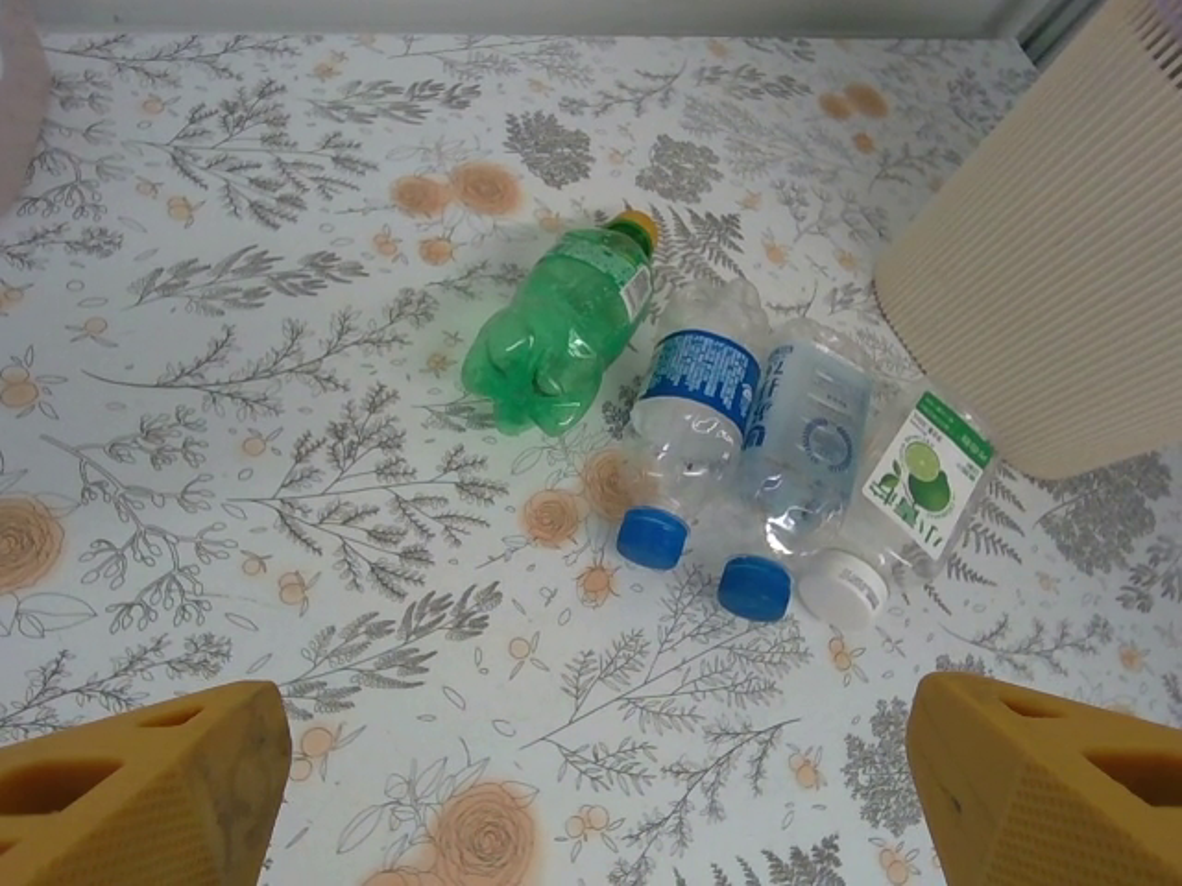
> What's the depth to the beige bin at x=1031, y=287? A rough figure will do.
Approx. 0.40 m.
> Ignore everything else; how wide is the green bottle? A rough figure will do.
Approx. 0.06 m.
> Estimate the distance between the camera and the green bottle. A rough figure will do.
Approx. 0.31 m.
